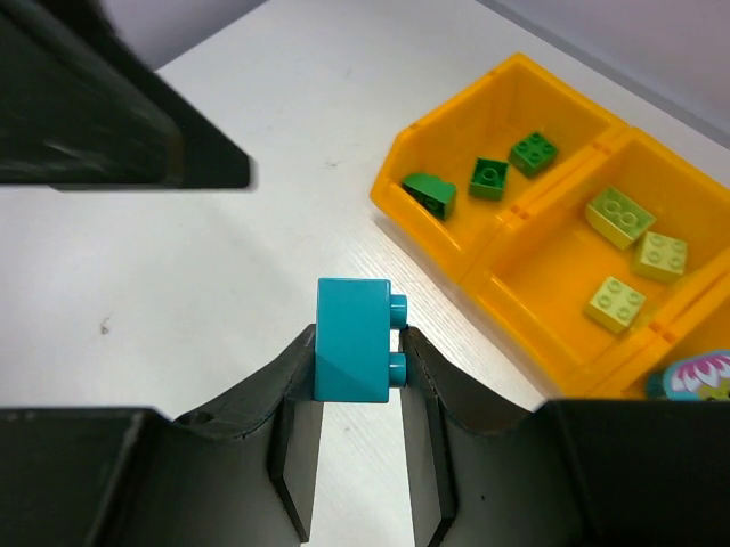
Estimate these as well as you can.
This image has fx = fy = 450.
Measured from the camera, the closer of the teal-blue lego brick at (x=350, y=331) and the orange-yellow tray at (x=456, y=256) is the teal-blue lego brick.
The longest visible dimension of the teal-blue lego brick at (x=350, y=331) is 0.031m.
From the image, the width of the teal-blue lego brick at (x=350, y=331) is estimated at 0.019m.
